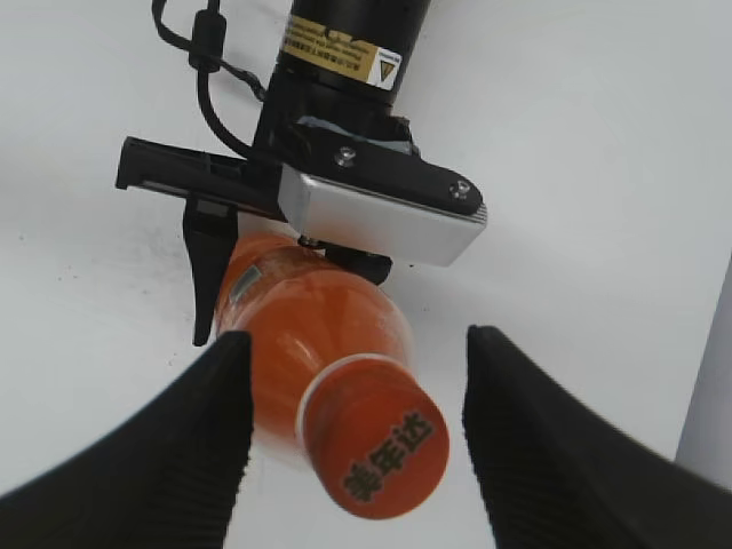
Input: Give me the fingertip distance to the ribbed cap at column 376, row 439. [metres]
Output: ~0.015 metres
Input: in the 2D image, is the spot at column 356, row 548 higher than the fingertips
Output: no
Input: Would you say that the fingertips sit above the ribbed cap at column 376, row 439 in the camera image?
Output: yes
